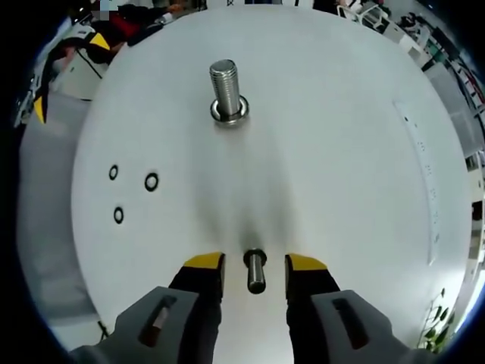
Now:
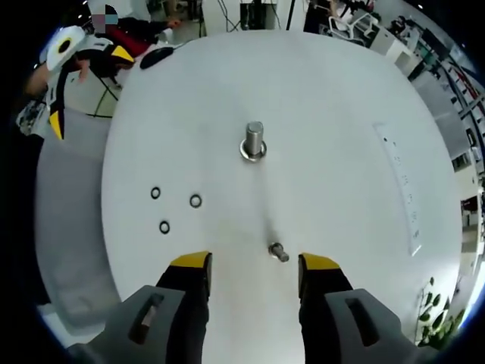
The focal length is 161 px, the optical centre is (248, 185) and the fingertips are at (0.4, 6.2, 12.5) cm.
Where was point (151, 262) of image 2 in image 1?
[108, 257]
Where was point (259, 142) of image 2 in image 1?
[235, 96]
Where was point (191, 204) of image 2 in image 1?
[147, 186]
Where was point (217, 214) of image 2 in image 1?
[178, 198]
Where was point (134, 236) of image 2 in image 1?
[93, 226]
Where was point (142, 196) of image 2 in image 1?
[102, 177]
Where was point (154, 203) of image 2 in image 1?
[111, 185]
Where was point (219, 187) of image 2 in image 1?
[182, 162]
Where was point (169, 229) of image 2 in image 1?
[123, 217]
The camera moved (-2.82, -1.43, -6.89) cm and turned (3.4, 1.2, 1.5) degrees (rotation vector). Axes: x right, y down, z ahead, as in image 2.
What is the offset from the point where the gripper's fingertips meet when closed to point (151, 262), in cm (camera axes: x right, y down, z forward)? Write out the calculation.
Same point in image 1: (108, 257)
Lens distortion: too large to triangulate
Estimated depth ≈ 18.6 cm
Right of the camera ≈ -14.1 cm
Down from the camera ≈ 11.2 cm
From the fingertips = (right, down, depth) - fingertips = (-14.1, 11.2, 18.6) - (0.4, 6.2, 12.5) = (-14.5, 5.0, 6.1) cm
Between the fingers? no
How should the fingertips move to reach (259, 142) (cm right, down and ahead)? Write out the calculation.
Same point in image 1: (235, 96)
Lens distortion: too large to triangulate
Estimated depth ≈ 18.3 cm
Right of the camera = (x - centre x) · depth / focal length = (259 - 248) · 18.3 / 161 = 1.3 cm
Down from the camera = (y - centre y) · depth / focal length = (142 - 185) · 18.3 / 161 = -4.9 cm
From the fingertips = (right, down, depth) - fingertips = (1.3, -4.9, 18.3) - (0.4, 6.2, 12.5) = (0.9, -11.1, 5.8) cm
Between the fingers? no
